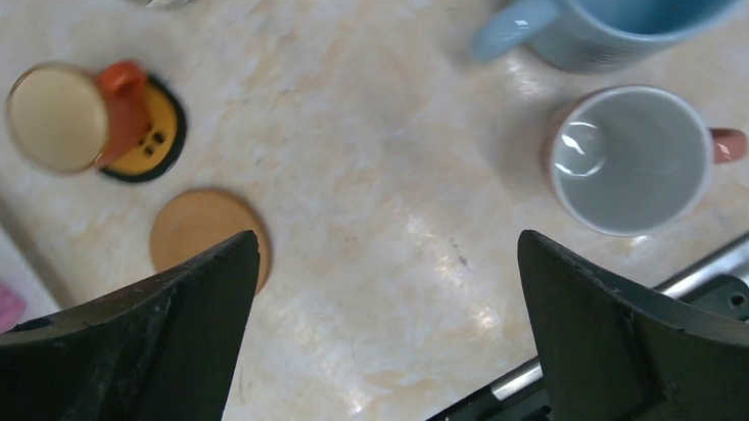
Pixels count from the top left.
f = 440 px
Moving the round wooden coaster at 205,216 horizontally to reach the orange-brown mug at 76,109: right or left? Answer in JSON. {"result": "left"}
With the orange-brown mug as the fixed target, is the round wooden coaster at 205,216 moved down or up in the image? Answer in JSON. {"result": "up"}
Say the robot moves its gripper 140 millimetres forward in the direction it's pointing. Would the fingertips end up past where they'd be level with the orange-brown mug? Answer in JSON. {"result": true}
